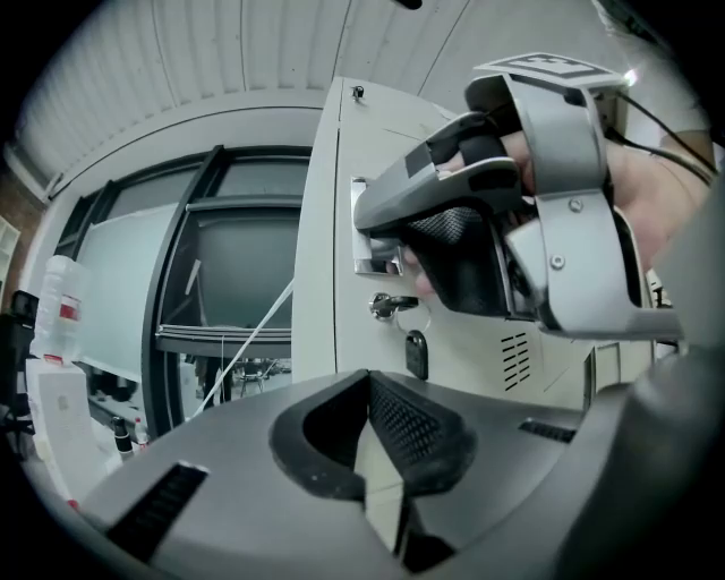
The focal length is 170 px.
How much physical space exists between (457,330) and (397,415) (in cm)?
10.6

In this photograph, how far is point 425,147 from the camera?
0.272 ft

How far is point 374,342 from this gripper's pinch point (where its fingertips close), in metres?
0.018

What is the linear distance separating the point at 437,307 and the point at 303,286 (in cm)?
11.6

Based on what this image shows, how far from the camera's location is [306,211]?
0.146 metres

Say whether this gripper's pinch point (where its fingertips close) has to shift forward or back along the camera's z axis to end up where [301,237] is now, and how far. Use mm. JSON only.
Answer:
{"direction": "forward", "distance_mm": 28}

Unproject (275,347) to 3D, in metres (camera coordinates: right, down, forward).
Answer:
(-0.392, 0.259, 0.688)

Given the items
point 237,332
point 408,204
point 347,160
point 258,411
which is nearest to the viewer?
point 258,411

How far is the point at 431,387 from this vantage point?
2.61 inches

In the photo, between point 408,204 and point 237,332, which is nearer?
point 408,204

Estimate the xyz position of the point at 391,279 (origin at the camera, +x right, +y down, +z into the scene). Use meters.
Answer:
(0.023, -0.008, 0.146)

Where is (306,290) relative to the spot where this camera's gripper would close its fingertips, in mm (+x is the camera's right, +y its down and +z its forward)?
(-52, -52, 16)

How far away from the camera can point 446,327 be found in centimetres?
14.0

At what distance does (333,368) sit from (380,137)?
31.6cm

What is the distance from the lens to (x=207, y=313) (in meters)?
0.863

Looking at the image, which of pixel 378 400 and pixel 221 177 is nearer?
pixel 378 400

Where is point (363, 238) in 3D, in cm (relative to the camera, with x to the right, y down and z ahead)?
(-0.1, -4.6, 15.0)

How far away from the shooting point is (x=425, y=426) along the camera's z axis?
0.048 metres

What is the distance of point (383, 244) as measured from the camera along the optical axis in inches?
6.05

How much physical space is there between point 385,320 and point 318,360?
0.059 m

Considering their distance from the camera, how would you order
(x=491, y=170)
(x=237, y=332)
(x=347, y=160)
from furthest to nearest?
(x=237, y=332)
(x=347, y=160)
(x=491, y=170)

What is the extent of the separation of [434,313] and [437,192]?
9.7 centimetres

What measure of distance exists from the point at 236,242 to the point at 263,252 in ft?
0.675

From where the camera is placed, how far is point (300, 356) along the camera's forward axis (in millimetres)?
113

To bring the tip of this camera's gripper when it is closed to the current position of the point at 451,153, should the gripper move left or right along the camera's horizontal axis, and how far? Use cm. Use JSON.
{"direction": "right", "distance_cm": 4.6}

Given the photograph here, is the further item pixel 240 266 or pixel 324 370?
pixel 240 266

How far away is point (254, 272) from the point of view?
3.114ft
